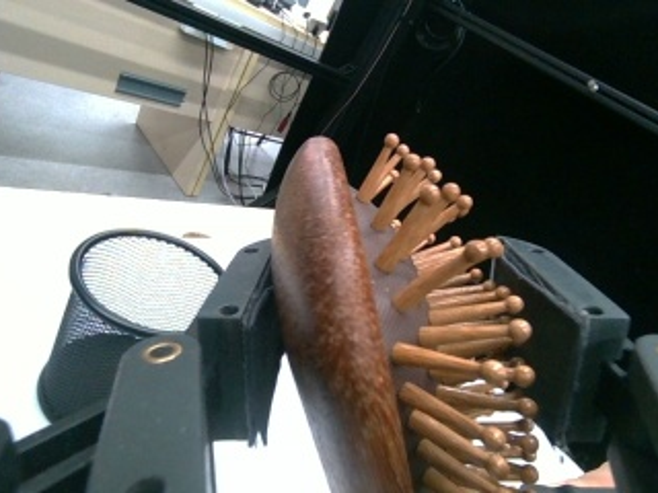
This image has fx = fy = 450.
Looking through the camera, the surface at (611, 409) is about 8cm away.
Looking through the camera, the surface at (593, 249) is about 110cm away.
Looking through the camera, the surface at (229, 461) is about 29cm away.
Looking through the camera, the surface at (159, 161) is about 187cm away.
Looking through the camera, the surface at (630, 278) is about 105cm away.
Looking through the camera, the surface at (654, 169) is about 99cm away.
